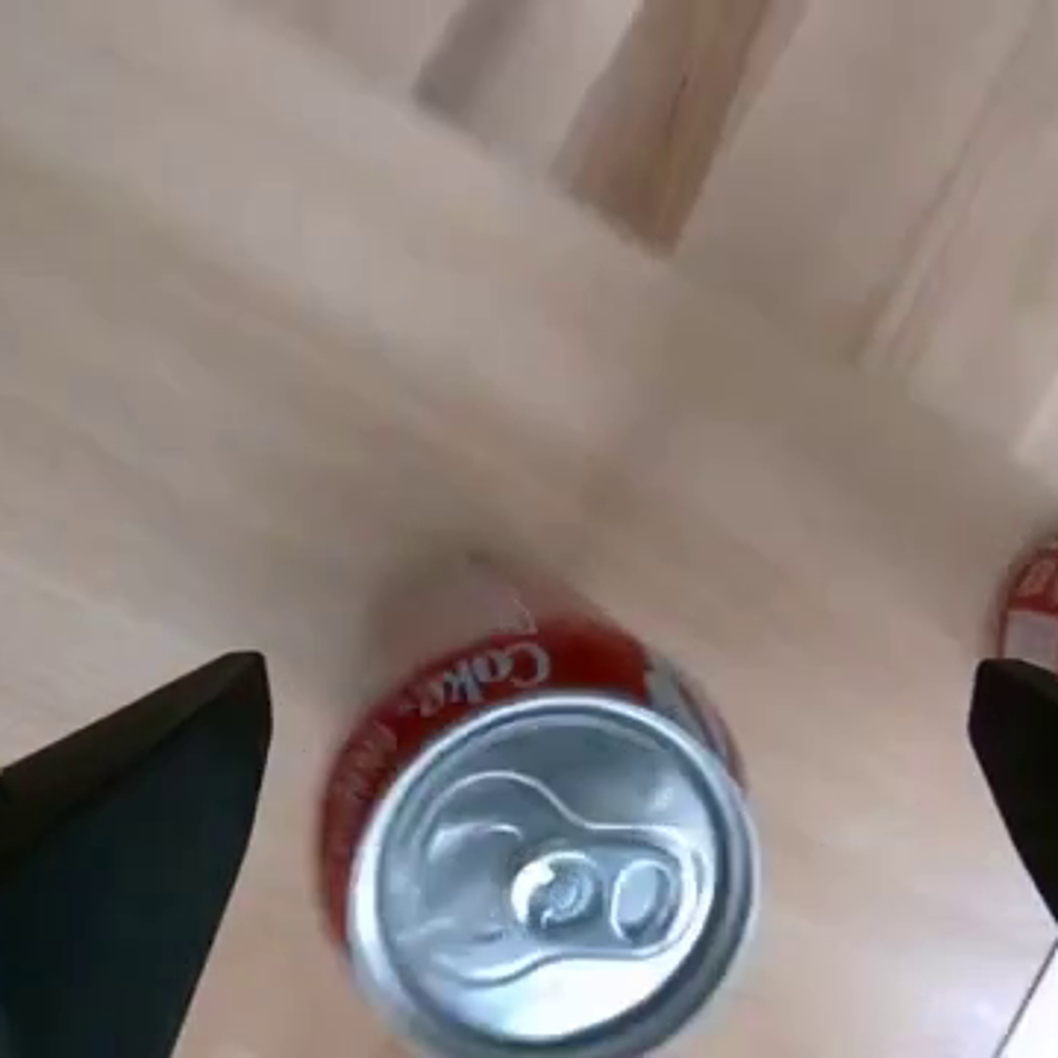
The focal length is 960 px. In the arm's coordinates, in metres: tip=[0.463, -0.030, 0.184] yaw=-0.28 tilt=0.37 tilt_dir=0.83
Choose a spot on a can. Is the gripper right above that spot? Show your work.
Can: pixel (542, 850)
Going straight down, the gripper lands at: (604, 664)
Error right in the picture: about -0.009 m
Error up in the picture: about -0.024 m
Picture right, in the arm's axes = (cos(yaw), sin(yaw)) = (cos(-0.28), sin(-0.28)) = (0.961, -0.276)
Picture up, in the arm's axes = (-sin(yaw), cos(yaw)) = (0.276, 0.961)
Move = error right * picture right + error up * picture up = -0.009 * (0.961, -0.276) + (-0.024) * (0.276, 0.961) = (-0.015, -0.021) m
New position = tip + move = (0.463, -0.030) + (-0.015, -0.021) = (0.448, -0.051) m
Length of the move = sqrt((-0.015)^2 + (-0.021)^2) = 0.026 m
Lined up (within 0.02 m)? 0.026 >= 0.02, so no
